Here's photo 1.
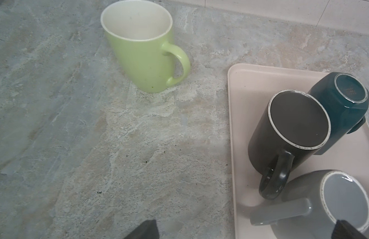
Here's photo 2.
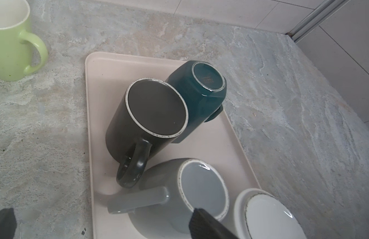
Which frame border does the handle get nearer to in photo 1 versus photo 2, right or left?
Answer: right
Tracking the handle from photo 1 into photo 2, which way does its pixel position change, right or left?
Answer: left
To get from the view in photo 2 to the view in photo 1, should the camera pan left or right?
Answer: left
